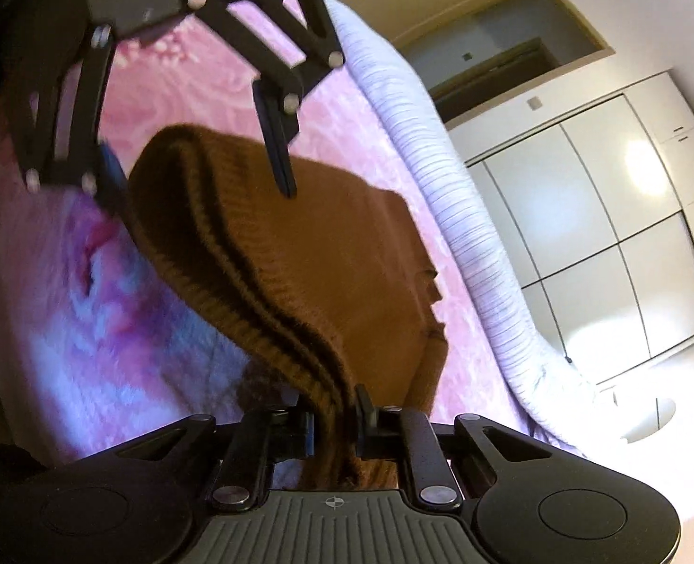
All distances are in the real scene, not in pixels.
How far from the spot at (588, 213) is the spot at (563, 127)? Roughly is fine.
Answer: 50 centimetres
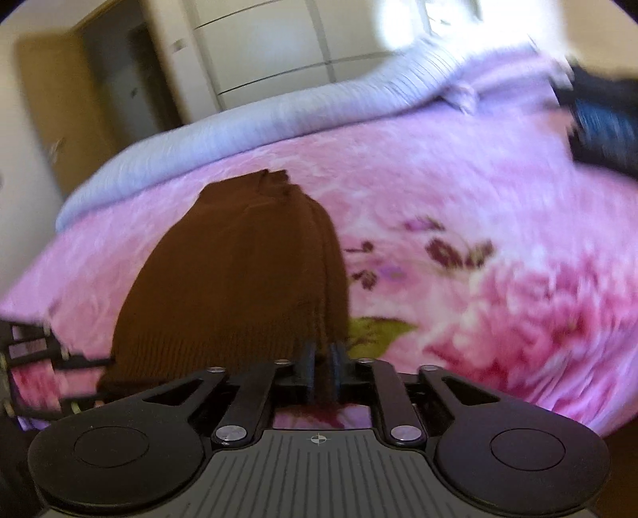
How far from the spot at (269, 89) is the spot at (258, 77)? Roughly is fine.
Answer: 12 centimetres
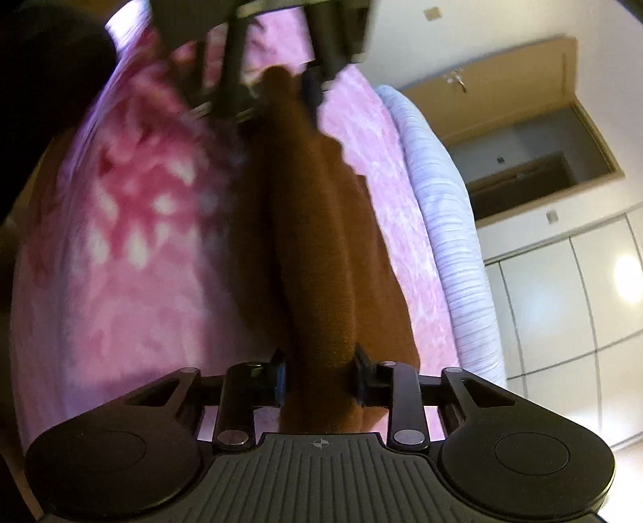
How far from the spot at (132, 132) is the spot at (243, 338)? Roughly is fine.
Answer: 13 centimetres
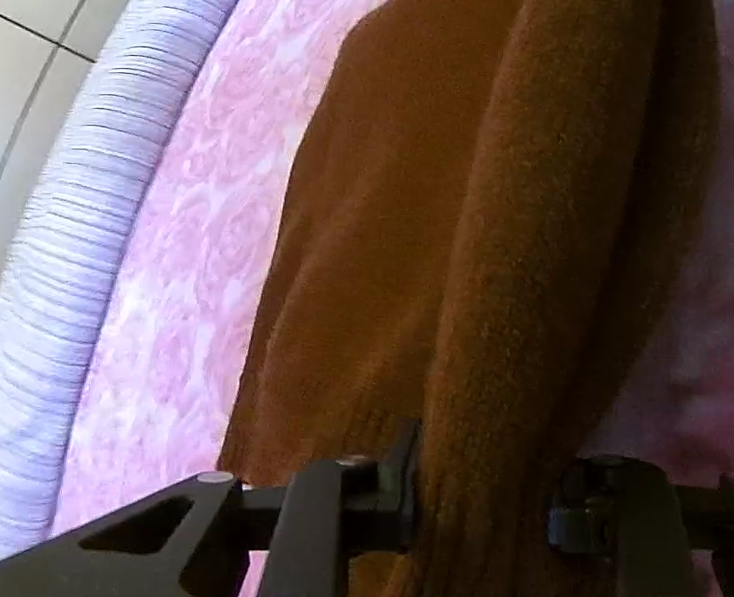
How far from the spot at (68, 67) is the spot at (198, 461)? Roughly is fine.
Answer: 170 centimetres
